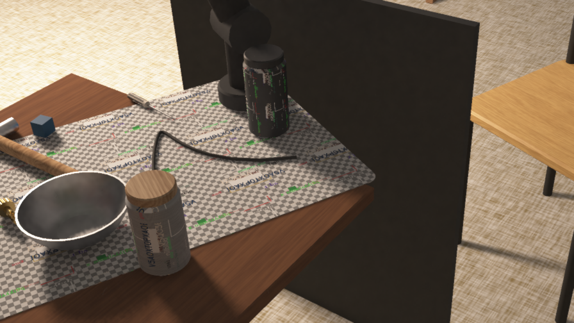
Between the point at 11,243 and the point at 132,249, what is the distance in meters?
0.191

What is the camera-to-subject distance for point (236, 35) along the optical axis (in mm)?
1345

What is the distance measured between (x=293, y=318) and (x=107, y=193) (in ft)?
3.043

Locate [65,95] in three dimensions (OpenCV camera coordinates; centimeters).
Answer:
(-44.3, -13.3, 152.7)

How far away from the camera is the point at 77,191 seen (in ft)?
3.971

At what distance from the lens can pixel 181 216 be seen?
104.5cm

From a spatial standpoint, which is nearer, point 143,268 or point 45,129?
point 143,268

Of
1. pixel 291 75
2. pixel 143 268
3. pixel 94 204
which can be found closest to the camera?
pixel 143 268

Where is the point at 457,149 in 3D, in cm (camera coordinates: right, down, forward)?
(33.3, -2.4, 149.2)

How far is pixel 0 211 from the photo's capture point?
1.196 meters

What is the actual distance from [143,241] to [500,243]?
1421 millimetres

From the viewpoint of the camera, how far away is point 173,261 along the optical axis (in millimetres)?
1062

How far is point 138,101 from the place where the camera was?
4.817 feet

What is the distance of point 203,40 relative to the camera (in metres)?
1.790

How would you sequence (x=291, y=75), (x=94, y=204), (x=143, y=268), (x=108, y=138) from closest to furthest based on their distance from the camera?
(x=143, y=268) < (x=94, y=204) < (x=108, y=138) < (x=291, y=75)

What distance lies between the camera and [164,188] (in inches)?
39.97

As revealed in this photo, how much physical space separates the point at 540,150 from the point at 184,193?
92.9 cm

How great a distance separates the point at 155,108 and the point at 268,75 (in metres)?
0.279

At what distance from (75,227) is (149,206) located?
8.90 inches

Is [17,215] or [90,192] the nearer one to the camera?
[17,215]

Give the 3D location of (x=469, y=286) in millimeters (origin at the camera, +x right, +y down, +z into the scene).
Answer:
(495, 338, 2064)

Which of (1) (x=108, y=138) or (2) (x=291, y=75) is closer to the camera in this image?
(1) (x=108, y=138)

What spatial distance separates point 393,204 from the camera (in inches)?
65.94
